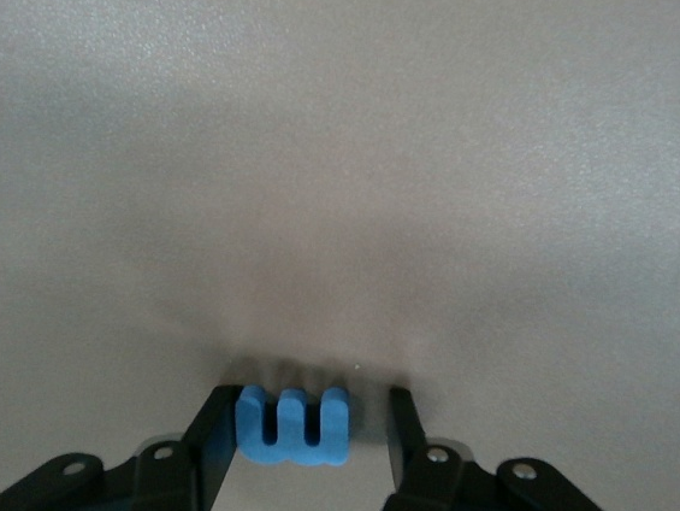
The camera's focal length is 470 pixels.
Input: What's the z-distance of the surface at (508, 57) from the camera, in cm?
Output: Roughly 12.9 cm.
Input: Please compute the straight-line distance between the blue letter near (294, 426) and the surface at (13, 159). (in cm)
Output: It comes to 11.8 cm.
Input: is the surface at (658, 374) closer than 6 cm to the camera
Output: no
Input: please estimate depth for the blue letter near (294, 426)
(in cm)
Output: The camera is 14.8 cm from the blue letter near (294, 426).
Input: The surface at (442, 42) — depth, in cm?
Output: It's 12.9 cm away.
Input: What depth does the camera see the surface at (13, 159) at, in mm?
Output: Close to 139 mm.
